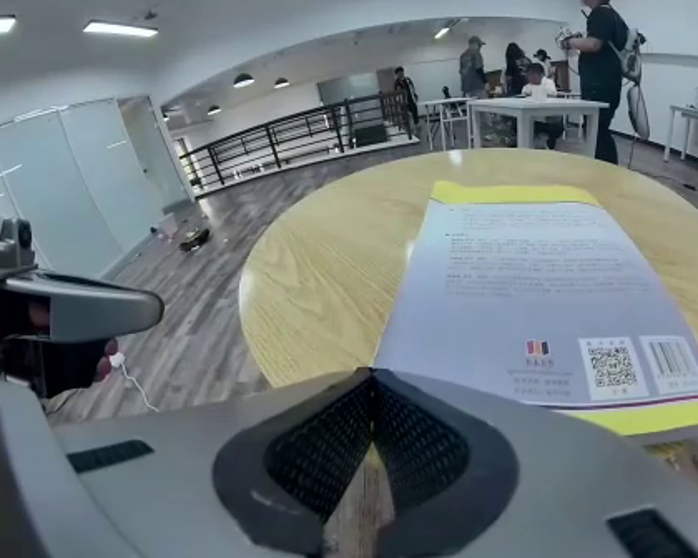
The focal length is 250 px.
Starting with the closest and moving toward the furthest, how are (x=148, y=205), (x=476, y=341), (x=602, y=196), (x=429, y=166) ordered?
(x=476, y=341) → (x=602, y=196) → (x=429, y=166) → (x=148, y=205)

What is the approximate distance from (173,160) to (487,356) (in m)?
5.655

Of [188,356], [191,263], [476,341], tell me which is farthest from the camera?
[191,263]

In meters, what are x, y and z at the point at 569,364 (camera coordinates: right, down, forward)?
(0.102, 0.044, 0.091)

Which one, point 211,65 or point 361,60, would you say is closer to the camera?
point 211,65

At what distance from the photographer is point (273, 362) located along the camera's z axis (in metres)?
0.166

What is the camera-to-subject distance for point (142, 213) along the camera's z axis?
3.441m

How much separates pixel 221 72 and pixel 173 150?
1.714 meters

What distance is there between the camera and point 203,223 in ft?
10.238

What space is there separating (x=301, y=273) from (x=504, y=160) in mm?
417

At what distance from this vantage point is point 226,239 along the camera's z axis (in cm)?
240.9

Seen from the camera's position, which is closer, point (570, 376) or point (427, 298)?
point (570, 376)

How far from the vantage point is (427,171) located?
0.403 m

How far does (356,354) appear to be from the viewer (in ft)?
0.507

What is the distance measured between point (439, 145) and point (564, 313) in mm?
4223

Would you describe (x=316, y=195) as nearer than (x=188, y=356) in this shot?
Yes

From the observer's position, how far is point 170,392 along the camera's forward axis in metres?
1.077

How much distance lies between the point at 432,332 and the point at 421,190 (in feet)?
0.879

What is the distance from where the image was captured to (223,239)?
243.3cm

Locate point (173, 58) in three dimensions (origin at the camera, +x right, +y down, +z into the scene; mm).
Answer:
(-3248, -3741, 2992)

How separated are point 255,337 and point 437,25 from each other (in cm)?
622.8

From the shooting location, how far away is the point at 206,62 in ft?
10.155

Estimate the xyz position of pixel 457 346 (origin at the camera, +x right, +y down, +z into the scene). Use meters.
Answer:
(0.055, 0.036, 0.122)
